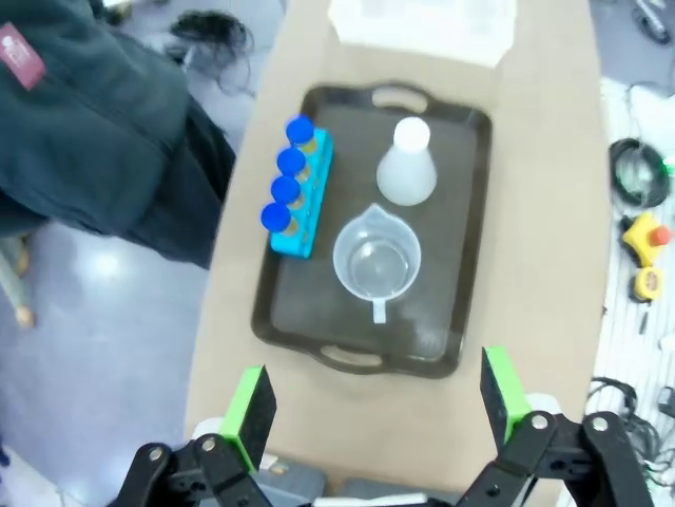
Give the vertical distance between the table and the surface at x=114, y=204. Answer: ~0.06 meters
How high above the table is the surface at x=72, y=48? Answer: ~0.25 meters
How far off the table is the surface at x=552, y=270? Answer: ~0.00 meters
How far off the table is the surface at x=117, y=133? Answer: ~0.13 meters
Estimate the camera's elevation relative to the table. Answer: ~0.53 meters
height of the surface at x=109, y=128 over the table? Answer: ~0.14 meters
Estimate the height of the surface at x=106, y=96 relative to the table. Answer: ~0.17 meters
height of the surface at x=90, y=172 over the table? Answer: ~0.13 meters
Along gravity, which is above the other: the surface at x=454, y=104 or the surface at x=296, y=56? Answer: The surface at x=454, y=104
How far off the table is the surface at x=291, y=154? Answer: ~0.12 meters
